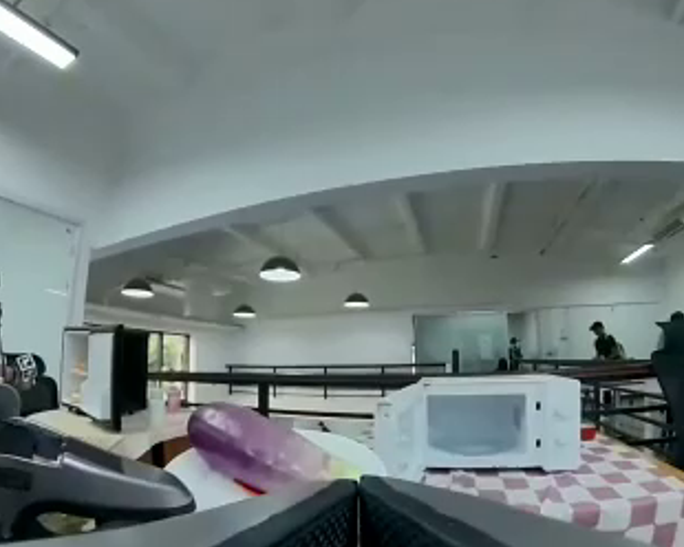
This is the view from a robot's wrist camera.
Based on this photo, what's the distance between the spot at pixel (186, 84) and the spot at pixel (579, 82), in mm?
About 3252mm.
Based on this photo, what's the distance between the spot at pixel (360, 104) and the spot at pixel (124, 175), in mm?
About 2392mm.
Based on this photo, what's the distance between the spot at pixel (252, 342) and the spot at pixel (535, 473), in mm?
About 6084mm.
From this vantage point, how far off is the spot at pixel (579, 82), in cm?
About 172.2cm.
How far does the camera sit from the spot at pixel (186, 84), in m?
About 2.910m.
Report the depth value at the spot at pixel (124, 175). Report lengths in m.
About 2.985m.
